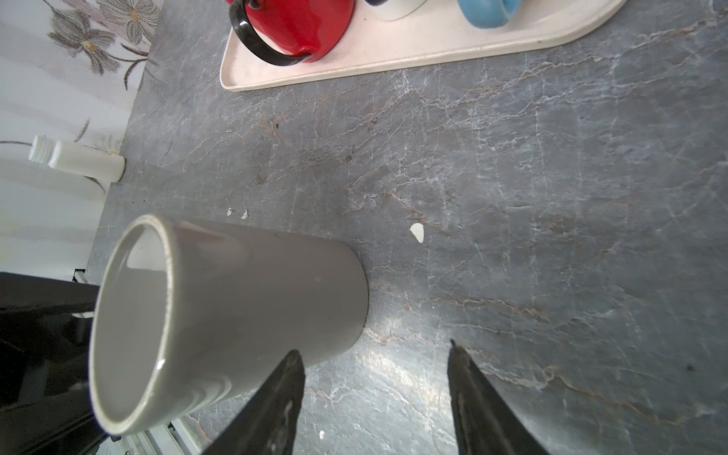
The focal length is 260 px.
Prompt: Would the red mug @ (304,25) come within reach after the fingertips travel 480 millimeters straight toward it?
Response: Yep

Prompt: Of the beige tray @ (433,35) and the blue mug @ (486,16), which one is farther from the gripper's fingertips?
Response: The beige tray

